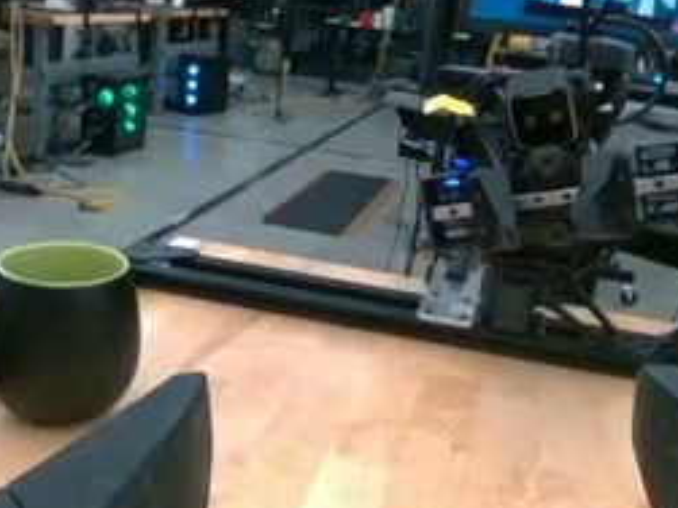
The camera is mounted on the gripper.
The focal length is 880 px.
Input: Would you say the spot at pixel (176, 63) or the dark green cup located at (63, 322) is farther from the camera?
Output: the spot at pixel (176, 63)
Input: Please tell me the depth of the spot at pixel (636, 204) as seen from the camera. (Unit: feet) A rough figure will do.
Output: 2 ft
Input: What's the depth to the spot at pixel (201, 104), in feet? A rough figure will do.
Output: 19 ft
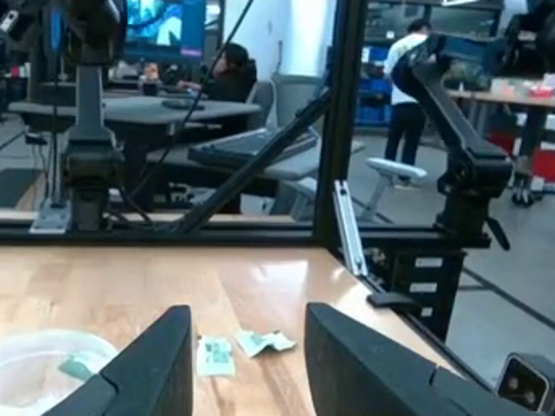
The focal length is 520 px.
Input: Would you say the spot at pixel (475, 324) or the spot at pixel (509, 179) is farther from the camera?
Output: the spot at pixel (475, 324)
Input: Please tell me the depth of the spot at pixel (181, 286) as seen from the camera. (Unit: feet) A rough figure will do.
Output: 2 ft
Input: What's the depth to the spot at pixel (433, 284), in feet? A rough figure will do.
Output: 3 ft
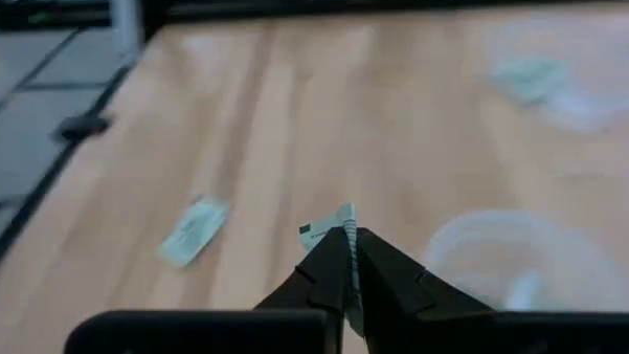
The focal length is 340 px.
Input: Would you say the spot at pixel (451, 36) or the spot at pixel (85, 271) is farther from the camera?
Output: the spot at pixel (451, 36)
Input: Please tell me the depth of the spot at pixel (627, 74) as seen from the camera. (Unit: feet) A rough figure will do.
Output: 1 ft
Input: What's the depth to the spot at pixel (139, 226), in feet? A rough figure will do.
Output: 1 ft
